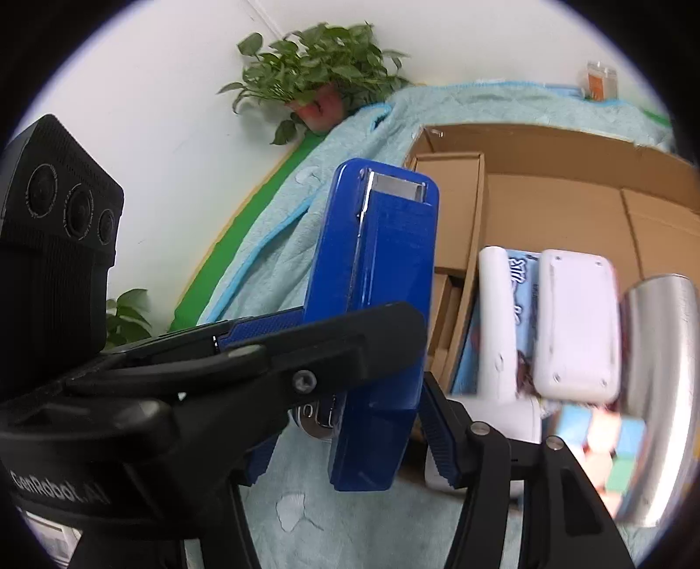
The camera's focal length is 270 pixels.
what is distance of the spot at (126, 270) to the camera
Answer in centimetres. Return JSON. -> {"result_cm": 44.6}
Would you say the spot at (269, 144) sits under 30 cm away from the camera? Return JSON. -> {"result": false}
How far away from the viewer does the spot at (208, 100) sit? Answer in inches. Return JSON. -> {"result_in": 19.0}
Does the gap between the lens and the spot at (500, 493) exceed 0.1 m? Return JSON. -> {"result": false}
